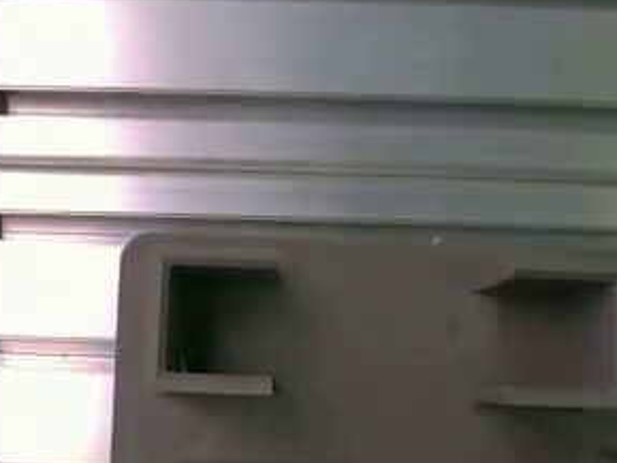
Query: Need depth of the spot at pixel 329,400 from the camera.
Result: 0.253 m
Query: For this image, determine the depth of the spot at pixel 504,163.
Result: 0.276 m
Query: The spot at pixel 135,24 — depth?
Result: 0.276 m
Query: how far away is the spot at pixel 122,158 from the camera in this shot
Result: 0.271 m
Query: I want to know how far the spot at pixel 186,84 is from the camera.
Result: 0.274 m
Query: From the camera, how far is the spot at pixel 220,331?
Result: 0.255 m
